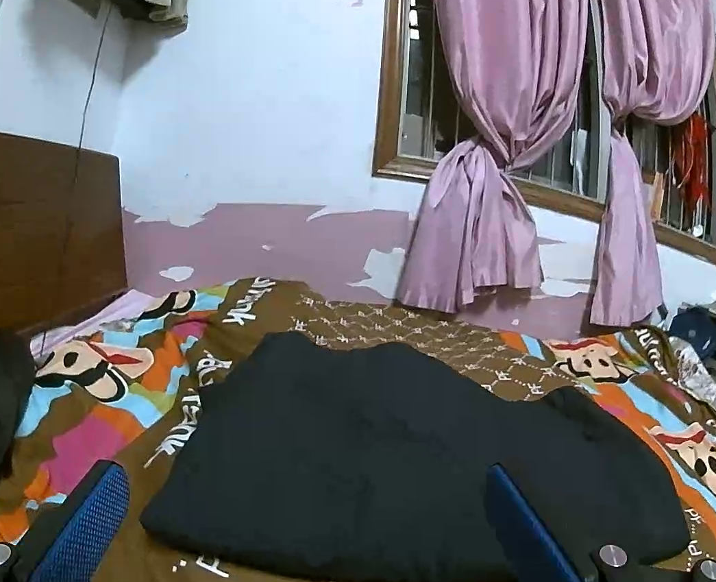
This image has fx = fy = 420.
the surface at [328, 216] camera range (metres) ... 1.36
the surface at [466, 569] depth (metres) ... 0.25
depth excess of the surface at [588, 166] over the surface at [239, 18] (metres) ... 0.24
